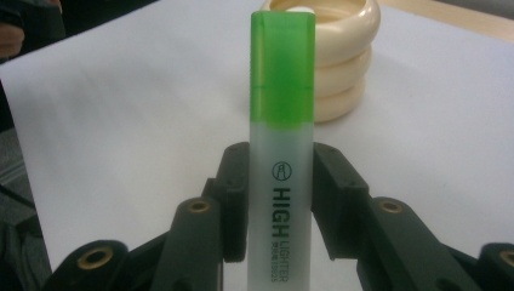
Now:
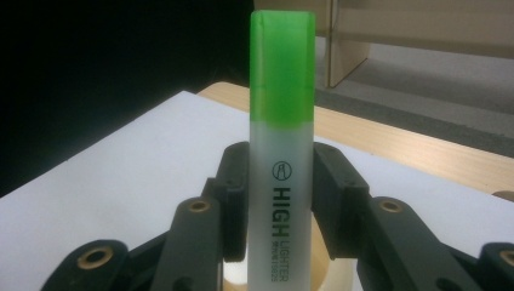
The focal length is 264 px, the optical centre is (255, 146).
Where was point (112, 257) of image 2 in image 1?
on the gripper
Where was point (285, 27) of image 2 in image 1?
moved
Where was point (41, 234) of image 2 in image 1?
[129, 48]
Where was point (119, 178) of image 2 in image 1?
[186, 20]
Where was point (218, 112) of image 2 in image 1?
out of view
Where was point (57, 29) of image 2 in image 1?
out of view
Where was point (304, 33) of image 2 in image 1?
moved
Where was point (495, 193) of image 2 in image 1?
out of view
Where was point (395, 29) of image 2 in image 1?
out of view
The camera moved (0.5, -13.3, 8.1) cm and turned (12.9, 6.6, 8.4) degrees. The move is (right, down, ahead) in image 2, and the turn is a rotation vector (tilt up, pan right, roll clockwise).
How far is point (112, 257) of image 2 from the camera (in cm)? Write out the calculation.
Match in image 1: it moves with the camera, so can't triangulate
Estimated depth ≈ 5.8 cm
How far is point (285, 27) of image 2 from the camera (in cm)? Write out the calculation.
Match in image 1: it moved, so can't triangulate
Estimated depth ≈ 8.0 cm
